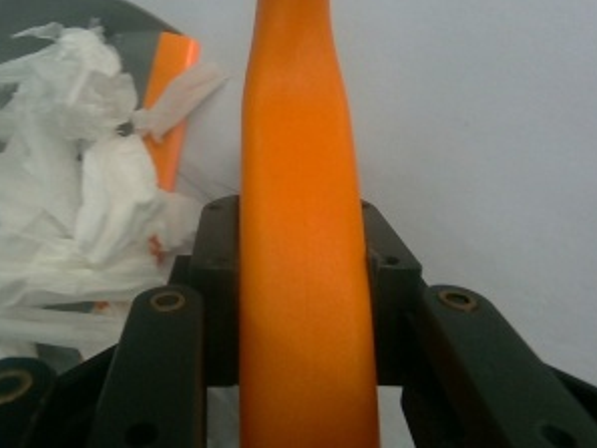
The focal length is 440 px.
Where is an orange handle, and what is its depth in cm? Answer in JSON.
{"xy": [304, 312], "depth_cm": 7.5}
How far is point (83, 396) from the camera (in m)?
0.065
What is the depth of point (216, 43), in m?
0.190
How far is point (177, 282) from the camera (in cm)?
8.6
